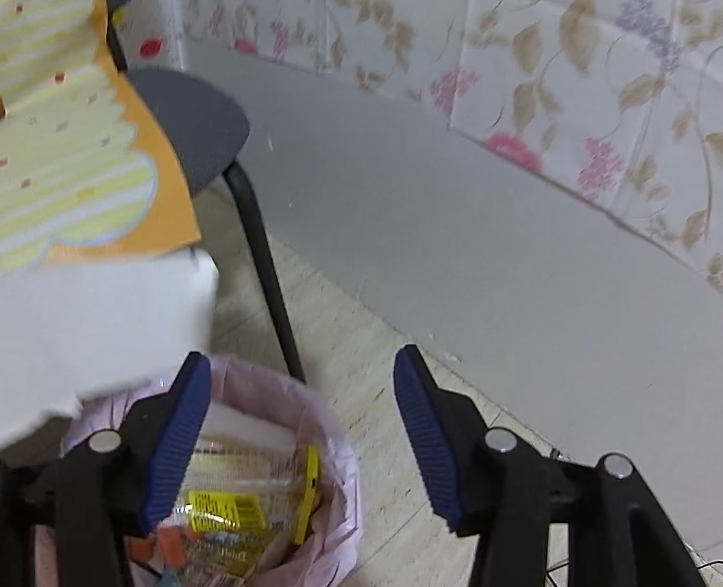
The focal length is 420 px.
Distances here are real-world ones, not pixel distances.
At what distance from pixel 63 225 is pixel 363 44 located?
432 mm

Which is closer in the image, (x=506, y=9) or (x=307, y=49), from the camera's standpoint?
(x=506, y=9)

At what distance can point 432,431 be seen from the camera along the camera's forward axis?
0.299ft

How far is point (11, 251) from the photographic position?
21.6cm

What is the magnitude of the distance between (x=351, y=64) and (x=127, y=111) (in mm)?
315

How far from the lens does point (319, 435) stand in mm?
365

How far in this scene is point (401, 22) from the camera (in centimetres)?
42.9

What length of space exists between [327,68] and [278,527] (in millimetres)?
596

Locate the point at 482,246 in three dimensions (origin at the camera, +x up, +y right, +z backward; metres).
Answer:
(0.059, 0.162, -0.547)

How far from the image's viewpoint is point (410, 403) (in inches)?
4.22

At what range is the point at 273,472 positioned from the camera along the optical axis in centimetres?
40.2

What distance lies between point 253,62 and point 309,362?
0.54m

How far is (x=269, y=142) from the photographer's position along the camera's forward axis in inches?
29.39

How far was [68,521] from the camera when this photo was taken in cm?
4.9

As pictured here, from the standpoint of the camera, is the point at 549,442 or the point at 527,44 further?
the point at 549,442

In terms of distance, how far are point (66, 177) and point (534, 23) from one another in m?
0.45

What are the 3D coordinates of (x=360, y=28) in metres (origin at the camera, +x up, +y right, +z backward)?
(0.342, 0.009, -0.472)

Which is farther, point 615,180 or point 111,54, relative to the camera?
point 111,54

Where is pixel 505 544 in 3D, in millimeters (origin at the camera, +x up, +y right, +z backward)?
(-40, 24, -56)

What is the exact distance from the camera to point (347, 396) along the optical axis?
0.69 m

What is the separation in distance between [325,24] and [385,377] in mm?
571

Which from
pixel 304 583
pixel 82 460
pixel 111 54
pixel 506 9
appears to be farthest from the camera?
pixel 111 54

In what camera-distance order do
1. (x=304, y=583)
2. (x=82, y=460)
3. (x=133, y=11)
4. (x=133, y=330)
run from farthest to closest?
1. (x=133, y=11)
2. (x=304, y=583)
3. (x=133, y=330)
4. (x=82, y=460)
